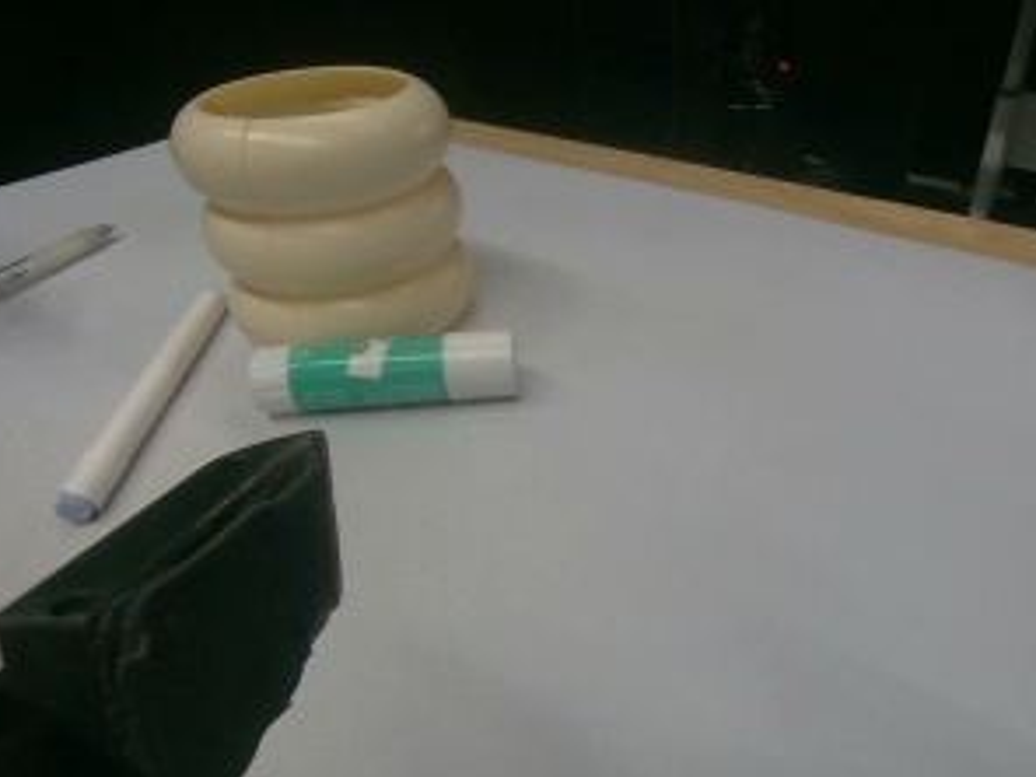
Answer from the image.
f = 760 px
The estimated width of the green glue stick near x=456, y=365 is 2 centimeters.
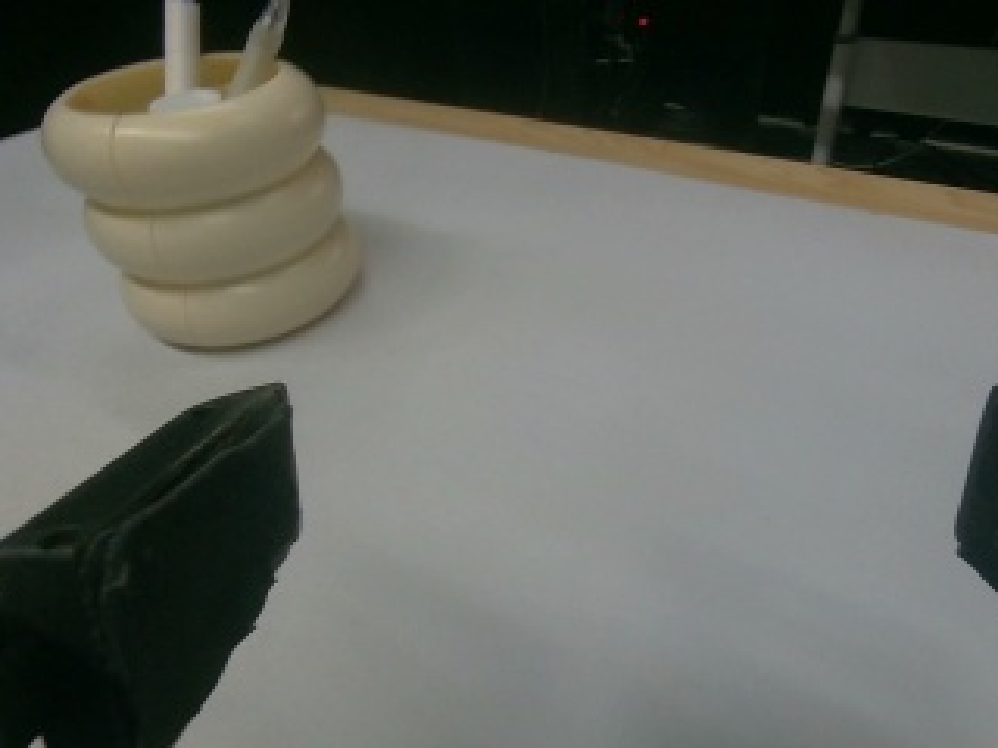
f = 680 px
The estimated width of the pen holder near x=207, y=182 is 10 centimeters.
